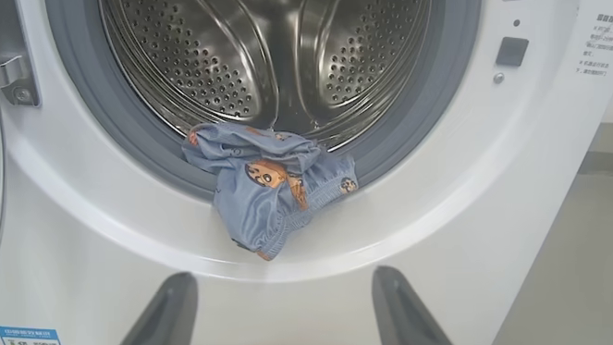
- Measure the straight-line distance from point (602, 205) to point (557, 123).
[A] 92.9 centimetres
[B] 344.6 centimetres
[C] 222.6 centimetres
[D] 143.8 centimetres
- A
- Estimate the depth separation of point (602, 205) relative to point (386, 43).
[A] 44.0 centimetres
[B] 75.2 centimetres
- B
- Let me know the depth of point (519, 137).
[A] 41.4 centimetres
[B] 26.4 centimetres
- A
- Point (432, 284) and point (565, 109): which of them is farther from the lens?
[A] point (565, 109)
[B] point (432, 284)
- B
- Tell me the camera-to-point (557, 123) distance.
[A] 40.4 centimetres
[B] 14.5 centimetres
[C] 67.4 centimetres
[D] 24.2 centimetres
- A
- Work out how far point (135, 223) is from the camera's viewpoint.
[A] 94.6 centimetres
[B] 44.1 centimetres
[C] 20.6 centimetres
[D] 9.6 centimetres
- B
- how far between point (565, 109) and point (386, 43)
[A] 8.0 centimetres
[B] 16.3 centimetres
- B
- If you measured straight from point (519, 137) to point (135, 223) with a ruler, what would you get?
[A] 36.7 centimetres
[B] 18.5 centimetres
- A
